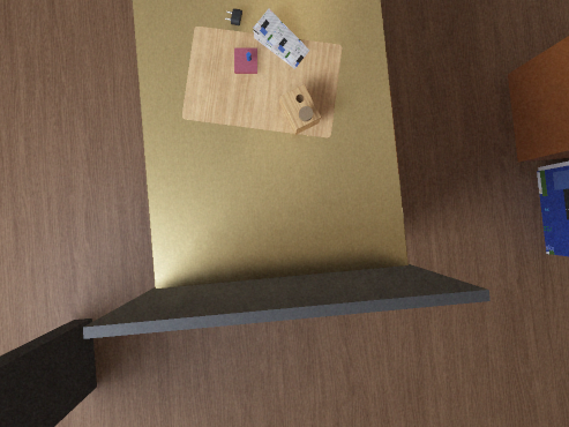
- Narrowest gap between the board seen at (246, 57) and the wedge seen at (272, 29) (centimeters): 1.9
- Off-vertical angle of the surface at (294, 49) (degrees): 66
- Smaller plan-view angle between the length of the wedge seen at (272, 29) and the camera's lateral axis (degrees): 38
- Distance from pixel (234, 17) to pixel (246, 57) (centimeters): 10.8
